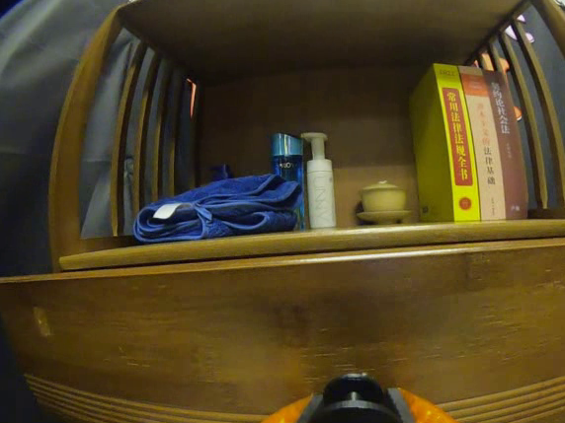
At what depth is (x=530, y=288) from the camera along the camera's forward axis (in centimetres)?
15.0

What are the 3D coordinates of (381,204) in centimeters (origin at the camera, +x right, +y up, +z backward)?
(16.4, 1.6, -52.5)

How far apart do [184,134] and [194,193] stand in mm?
258

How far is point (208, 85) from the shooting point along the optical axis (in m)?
0.697

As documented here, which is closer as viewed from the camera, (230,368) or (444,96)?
(230,368)

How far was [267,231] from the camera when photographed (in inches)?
14.69

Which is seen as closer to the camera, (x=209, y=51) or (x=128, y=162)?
(x=128, y=162)

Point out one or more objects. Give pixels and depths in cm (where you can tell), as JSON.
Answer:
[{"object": "folded blue towel", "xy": [217, 209], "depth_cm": 35.9}, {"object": "white pump bottle", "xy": [319, 182], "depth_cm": 58.0}, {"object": "countertop", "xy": [555, 228]}, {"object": "blue bottle", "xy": [286, 160], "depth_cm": 56.5}, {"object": "small lidded cup", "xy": [383, 199], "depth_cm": 52.3}]

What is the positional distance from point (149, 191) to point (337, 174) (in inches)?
13.76

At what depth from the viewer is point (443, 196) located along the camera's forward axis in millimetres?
445

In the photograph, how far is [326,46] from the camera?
56.5 centimetres

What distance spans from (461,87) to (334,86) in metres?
0.290

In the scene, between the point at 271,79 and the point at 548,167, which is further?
the point at 271,79

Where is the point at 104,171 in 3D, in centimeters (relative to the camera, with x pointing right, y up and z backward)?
(-26.4, 7.9, -42.1)

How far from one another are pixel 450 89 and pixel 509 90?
111 millimetres

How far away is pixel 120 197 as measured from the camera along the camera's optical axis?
1.359 ft

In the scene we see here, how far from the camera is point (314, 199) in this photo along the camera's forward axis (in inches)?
22.92

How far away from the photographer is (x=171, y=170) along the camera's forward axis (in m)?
0.564
